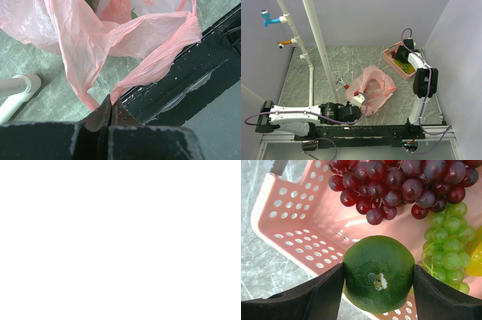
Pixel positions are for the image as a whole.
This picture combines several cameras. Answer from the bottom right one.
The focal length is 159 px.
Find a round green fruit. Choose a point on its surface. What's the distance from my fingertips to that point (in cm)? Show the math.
Where the fingertips would meet: pixel (378, 266), depth ≈ 14.9 cm
Round green fruit: pixel (372, 255), depth ≈ 12.8 cm
Forward = object depth − fingertip depth = 12.8 − 14.9 = -2.1 cm
Right of the fingertips ≈ -0.4 cm
Down from the fingertips ≈ -1.2 cm
Straight-line distance = √(forward² + right² + down²) = √((-2.1)² + (-0.4)² + (-1.2)²) = 2.5 cm
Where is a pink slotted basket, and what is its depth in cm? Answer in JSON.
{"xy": [292, 222], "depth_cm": 20.6}
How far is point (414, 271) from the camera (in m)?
0.132
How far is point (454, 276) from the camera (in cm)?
17.2
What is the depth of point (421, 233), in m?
0.215
